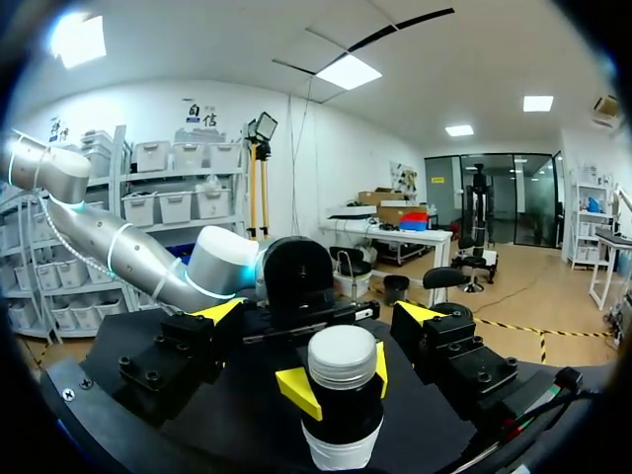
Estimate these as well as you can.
What is the depth value of the spot at (257, 117) in cm? Just the number. -> 200
From where the camera sits, does the cap at (343, 358) lie nearer than the spot at (317, 109)? (yes/no) -> yes
Order the spot at (369, 97) and the spot at (254, 274) by distance to the camera: which is closest? -> spot at (254, 274)
Which of the two, the spot at (357, 101) or the spot at (186, 83), is further from the camera? -> spot at (357, 101)
Please report the distance between the lens and the spot at (294, 179). Give it in cm. Just the number. -> 239
Find the real distance, not the image one, between the cap at (343, 358) and the spot at (317, 109). Give it in cm. Just the number. -> 299
